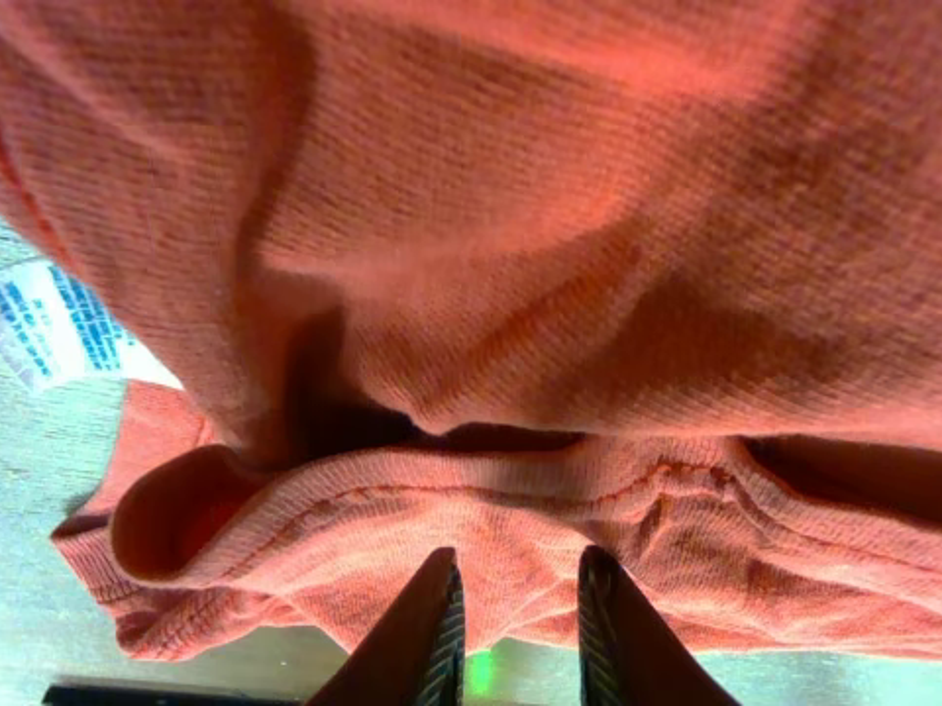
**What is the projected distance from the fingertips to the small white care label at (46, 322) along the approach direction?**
roughly 23mm

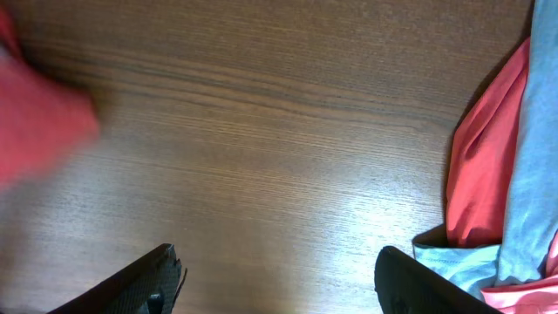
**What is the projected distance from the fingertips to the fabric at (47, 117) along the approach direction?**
roughly 182mm

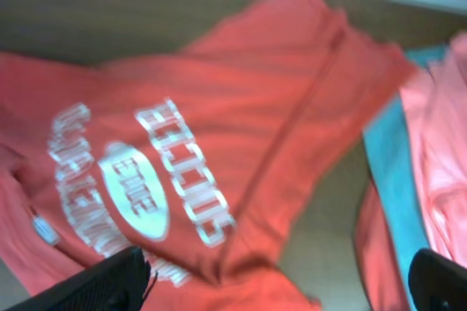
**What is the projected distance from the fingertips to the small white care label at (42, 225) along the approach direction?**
roughly 202mm

